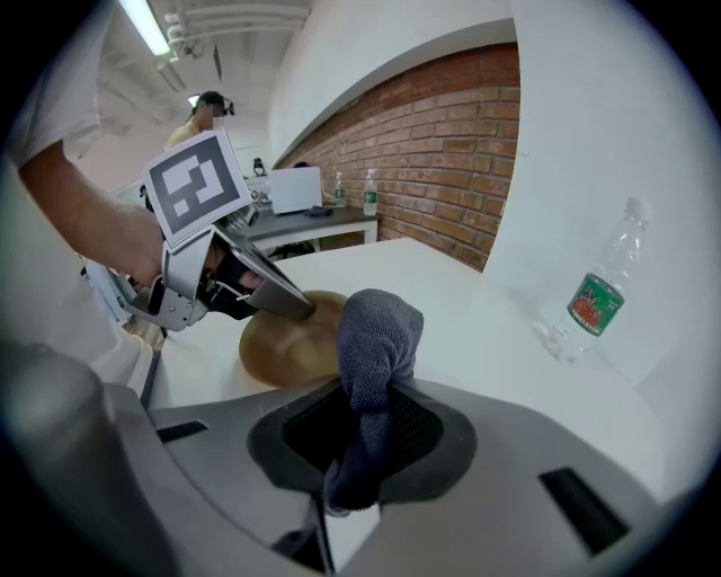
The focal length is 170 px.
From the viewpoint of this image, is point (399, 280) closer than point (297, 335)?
No

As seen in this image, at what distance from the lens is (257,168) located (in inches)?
118.36

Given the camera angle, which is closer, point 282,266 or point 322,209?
point 282,266

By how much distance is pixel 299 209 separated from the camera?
909 mm

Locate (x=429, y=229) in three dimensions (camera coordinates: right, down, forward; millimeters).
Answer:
(255, -239, 634)

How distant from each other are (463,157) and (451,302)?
1.657ft

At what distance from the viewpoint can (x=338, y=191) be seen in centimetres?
102.3

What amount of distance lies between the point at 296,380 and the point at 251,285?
99mm

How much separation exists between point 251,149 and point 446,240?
481.3 centimetres

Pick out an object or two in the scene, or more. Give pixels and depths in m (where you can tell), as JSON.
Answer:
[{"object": "clear water bottle", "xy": [596, 295]}, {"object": "dark blue cloth", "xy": [379, 335], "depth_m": 0.099}]

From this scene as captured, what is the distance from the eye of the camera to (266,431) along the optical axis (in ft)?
0.150

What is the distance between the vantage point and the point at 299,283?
29.3 cm

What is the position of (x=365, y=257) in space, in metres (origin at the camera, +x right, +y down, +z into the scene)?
(0.000, -0.073, 0.385)

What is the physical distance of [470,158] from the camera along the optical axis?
40.4 cm

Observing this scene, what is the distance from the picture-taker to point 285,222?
2.412ft

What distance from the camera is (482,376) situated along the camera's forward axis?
15.0 cm

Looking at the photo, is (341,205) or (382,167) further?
(341,205)

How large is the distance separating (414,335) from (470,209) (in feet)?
1.822
